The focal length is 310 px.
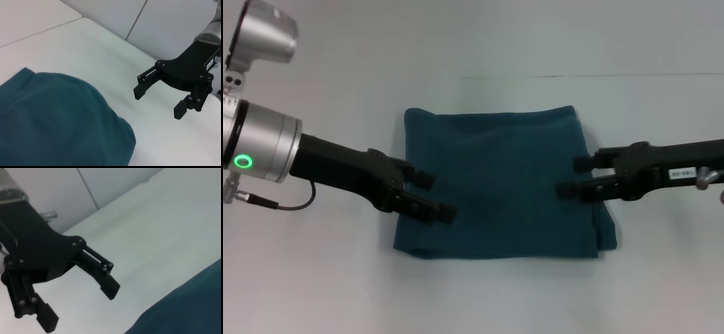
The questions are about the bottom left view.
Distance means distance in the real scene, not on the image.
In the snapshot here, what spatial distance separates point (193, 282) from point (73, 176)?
480 millimetres

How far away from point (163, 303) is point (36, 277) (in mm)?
212

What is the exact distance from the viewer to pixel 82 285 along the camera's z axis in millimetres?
585

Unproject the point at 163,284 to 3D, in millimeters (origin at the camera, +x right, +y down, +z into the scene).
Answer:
(82, 53, 478)

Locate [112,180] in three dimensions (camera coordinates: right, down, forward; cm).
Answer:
(0.6, -19.5, 84.6)

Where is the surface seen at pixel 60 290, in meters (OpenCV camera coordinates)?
(-0.095, 0.076, 0.603)

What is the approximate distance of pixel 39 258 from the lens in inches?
11.73

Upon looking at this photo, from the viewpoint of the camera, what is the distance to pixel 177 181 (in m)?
0.76

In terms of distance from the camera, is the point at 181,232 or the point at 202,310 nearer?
the point at 202,310

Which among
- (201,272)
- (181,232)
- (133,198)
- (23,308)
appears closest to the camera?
(23,308)

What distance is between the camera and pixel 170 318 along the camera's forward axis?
418 millimetres

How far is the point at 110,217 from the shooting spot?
77.3 centimetres

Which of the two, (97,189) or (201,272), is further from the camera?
(97,189)

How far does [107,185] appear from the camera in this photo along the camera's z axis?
845 mm

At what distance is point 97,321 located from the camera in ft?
1.58

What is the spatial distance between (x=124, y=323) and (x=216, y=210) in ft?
0.94

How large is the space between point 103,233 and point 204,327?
0.39 meters

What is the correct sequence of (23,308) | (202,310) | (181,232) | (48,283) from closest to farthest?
(23,308) → (202,310) → (181,232) → (48,283)

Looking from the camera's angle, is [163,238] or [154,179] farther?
[154,179]

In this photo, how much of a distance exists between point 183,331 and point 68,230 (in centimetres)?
50.9

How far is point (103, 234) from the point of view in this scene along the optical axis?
28.25 inches

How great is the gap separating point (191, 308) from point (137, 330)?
0.264 ft

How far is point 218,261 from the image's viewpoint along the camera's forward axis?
46.1cm
